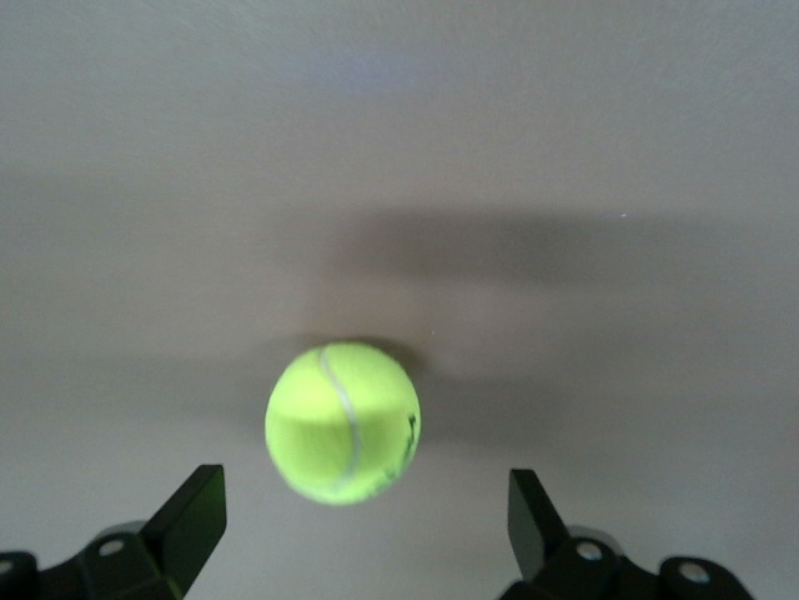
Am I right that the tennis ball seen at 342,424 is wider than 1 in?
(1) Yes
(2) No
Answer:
1
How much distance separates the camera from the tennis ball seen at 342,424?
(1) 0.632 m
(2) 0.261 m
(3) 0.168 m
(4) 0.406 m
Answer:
3
